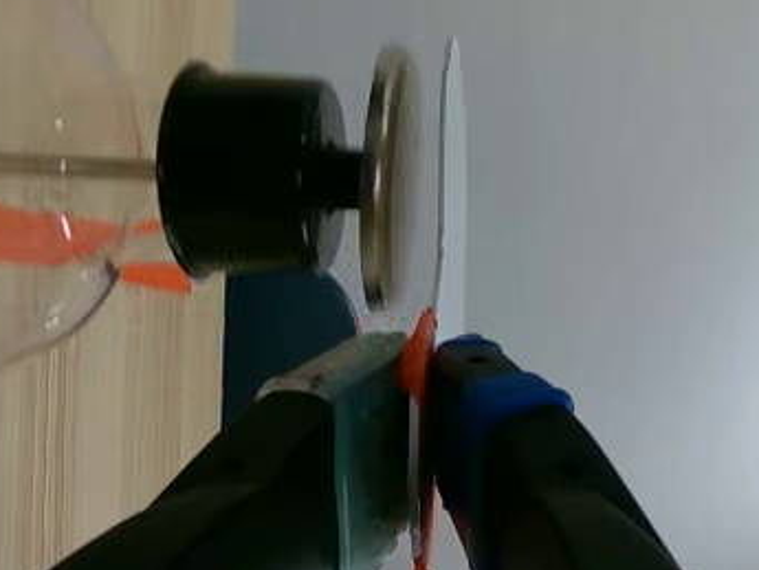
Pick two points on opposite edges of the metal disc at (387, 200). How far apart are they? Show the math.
Actual size ≈ 4.3 cm
Endpoints: (381, 309), (396, 48)
Size in pixels = sqrt((396 - 381)^2 + (309 - 48)^2) = 261 px
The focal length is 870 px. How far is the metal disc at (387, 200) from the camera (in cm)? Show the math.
Distance from the camera = focal length * actual size / size in pixels = 870 * 4.3 / 261 = 14.3 cm
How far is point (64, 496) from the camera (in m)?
0.344
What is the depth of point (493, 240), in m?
1.412
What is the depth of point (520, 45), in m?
1.118
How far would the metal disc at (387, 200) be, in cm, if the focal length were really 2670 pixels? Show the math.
Distance from the camera = focal length * actual size / size in pixels = 2670 * 4.3 / 261 = 44.0 cm
